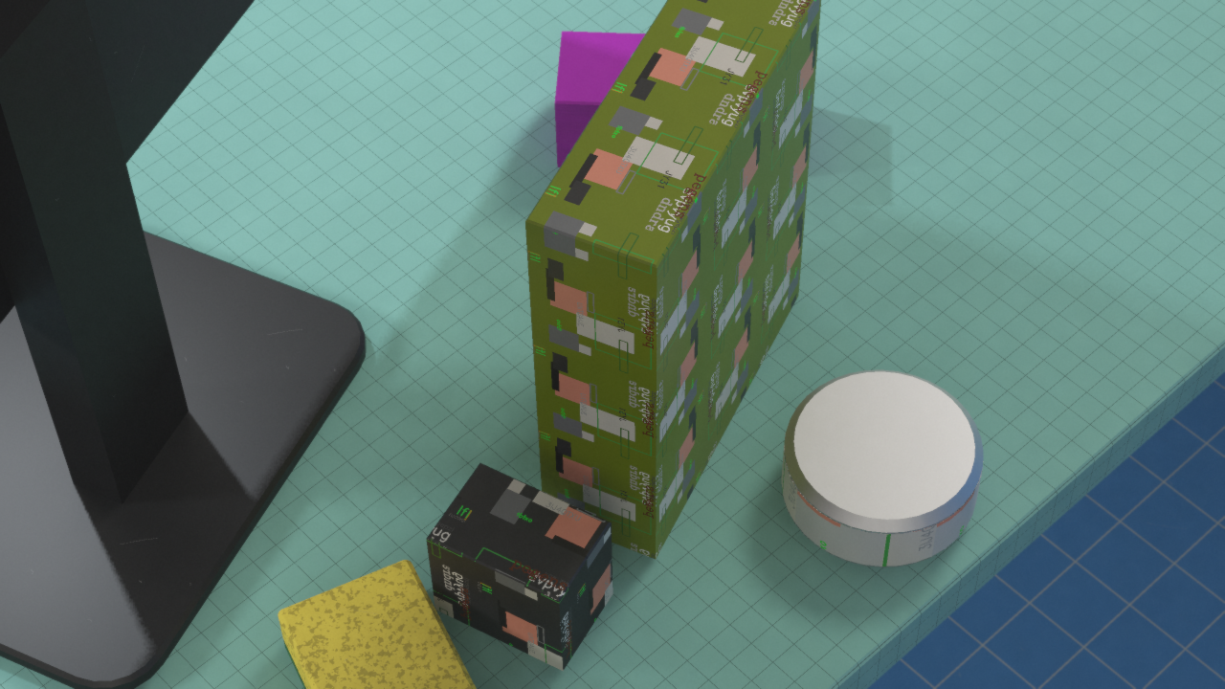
How far off is the can at (881,468) from whoever took this picture?
1. 21.8 in
2. 41.2 in
Answer: 2
Along the viewing direction, how far away is pixel (266,367)?
1. 64.3 in
2. 20.4 in
3. 29.9 in
4. 43.8 in
Answer: 4
Using depth, how far is pixel (543,328) from pixel (1169,639)?
1. 48.0 in
2. 103.3 in
Answer: 1
Range to pixel (30,254)?
1. 37.0 in
2. 65.5 in
3. 115.9 in
4. 205.2 in
Answer: 1
